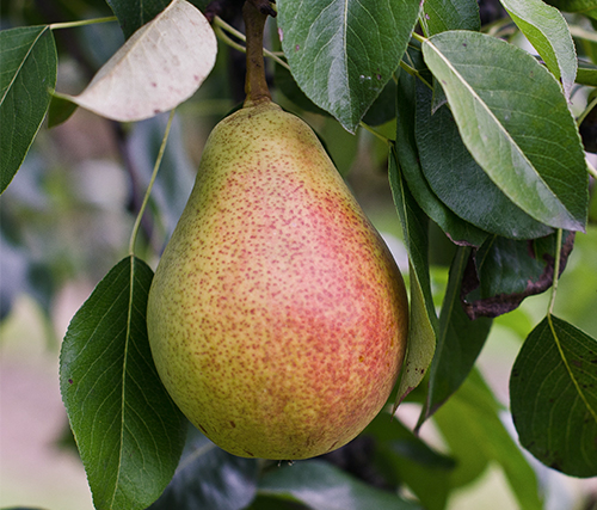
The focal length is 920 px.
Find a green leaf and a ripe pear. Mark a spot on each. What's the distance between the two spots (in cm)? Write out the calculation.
Green leaf: at (417, 286), depth ≈ 24.8 cm
Ripe pear: at (276, 297), depth ≈ 24.4 cm
Offset in the image plane ≈ 3.8 cm
Depth offset = 24.8 - 24.4 = 0.4 cm
Distance = √(offset in the image plane² + depth offset²) = √(3.8² + 0.4²) = 3.8 cm
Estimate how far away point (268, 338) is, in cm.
24.3
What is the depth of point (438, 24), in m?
0.262
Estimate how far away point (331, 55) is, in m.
0.251
